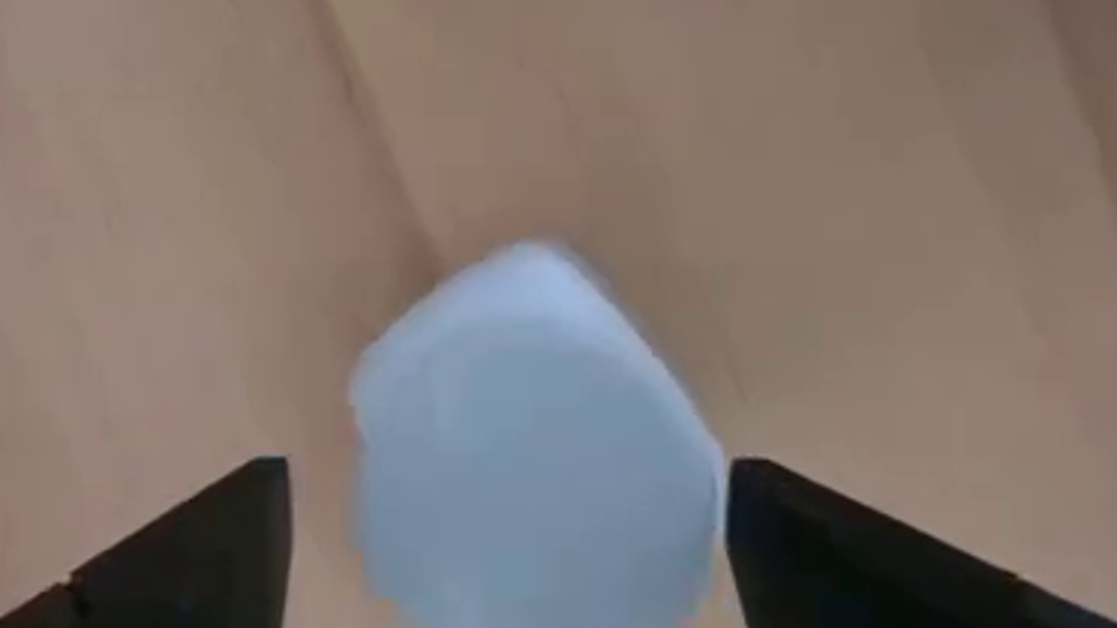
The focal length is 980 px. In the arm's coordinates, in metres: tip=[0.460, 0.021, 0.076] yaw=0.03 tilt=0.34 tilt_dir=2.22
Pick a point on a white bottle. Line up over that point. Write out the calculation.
White bottle: pixel (538, 476)
Where the gripper would land: (520, 490)
Offset right in the image: about 0.003 m
Offset up in the image: about 0.004 m
Image right, in the arm's axes = (cos(yaw), sin(yaw)) = (cos(0.03), sin(0.03)) = (1.000, 0.030)
Image up, in the arm's axes = (-sin(yaw), cos(yaw)) = (-0.030, 1.000)
Move = offset right * image right + offset up * image up = 0.003 * (1.000, 0.030) + 0.004 * (-0.030, 1.000) = (0.003, 0.004) m
Target = tip + move = (0.460, 0.021) + (0.003, 0.004) = (0.463, 0.025) m
Distance to move = sqrt(0.003^2 + 0.004^2) = 0.005 m
Lined up before moving (within 0.02 m)? 0.005 < 0.02, so yes
